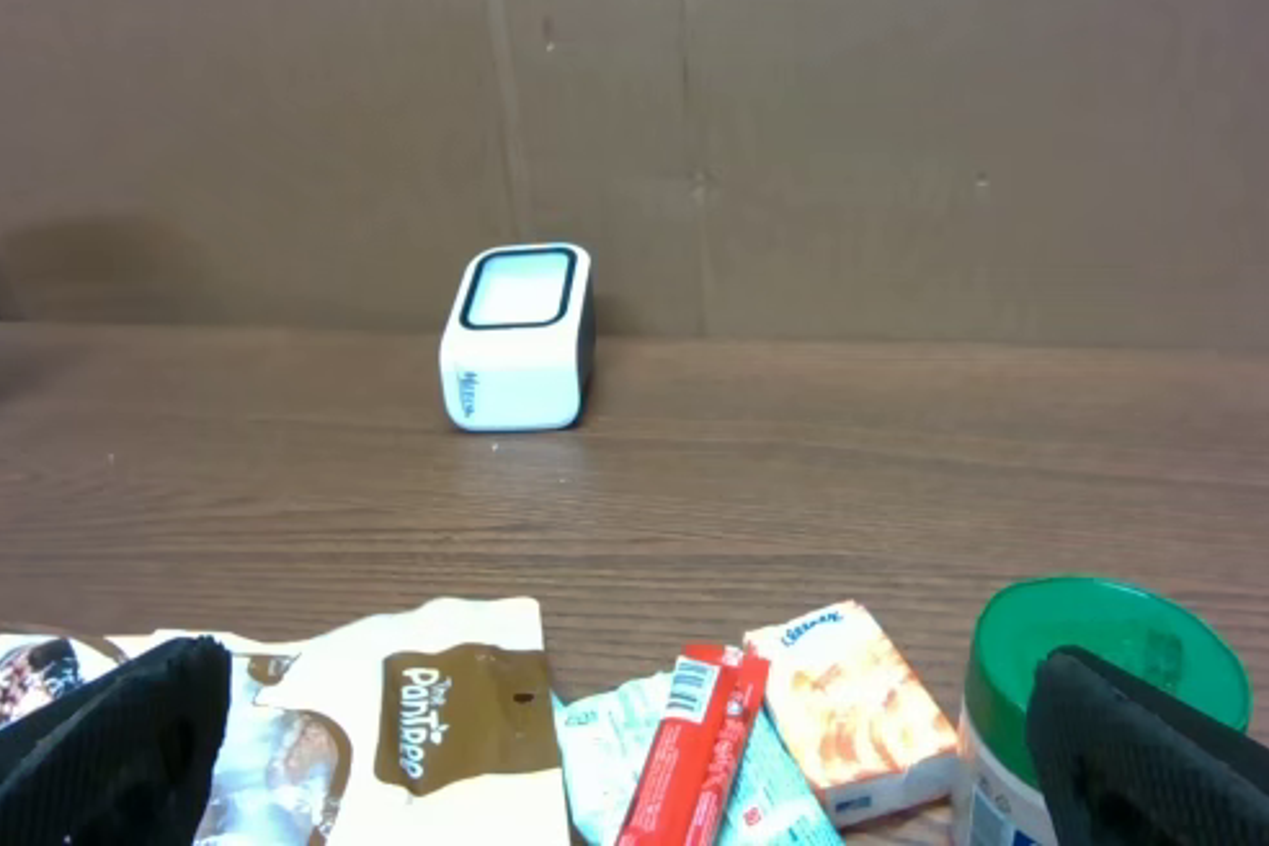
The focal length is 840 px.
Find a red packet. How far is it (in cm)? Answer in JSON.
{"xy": [718, 689], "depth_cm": 29.0}
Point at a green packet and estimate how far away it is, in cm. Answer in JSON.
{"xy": [607, 726], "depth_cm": 29.4}
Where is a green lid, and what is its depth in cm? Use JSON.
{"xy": [1100, 615], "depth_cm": 23.1}
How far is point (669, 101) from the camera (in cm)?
58.8
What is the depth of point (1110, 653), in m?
0.22
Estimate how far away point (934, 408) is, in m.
0.52
